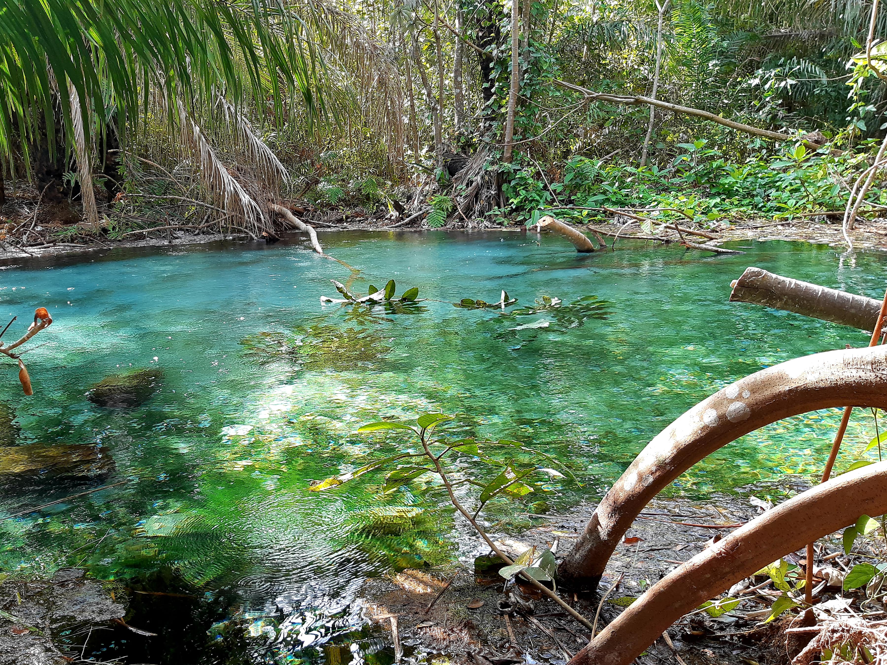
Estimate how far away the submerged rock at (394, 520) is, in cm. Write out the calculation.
Edges: (358, 515), (421, 515)
Actual size ≈ 20.8 cm
Size in the image = 421 − 358 = 63 px
Focal length ≈ 690 px
Depth = focal length × actual size ÷ size in the image = 690 × 20.8 ÷ 63 = 227.8 cm
